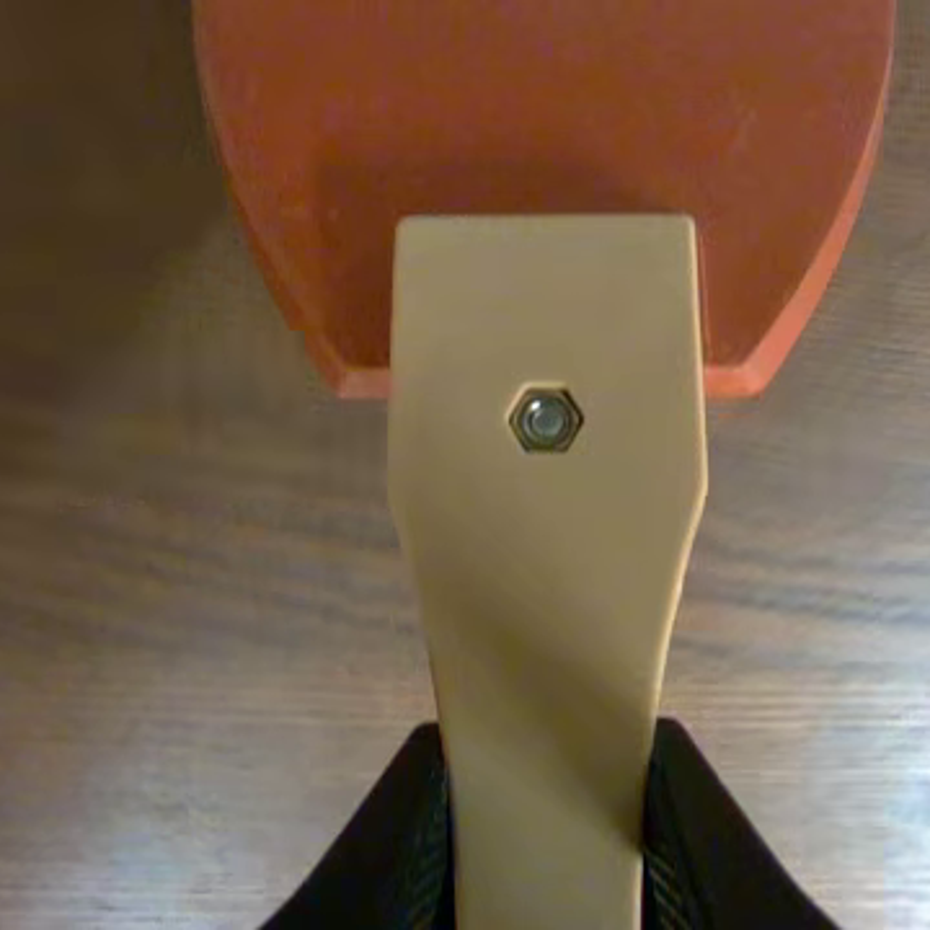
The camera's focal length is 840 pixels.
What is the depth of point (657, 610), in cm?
8.3
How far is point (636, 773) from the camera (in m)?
0.08
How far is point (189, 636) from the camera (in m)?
0.17
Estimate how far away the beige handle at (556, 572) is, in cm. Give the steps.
Real span ≈ 2.7 cm
Edge pixels: (414, 572), (683, 572)
Apparent span = 683 - 414 = 269 px
Depth = focal length · real span / apparent span = 840 · 2.7 / 269 = 8.4 cm
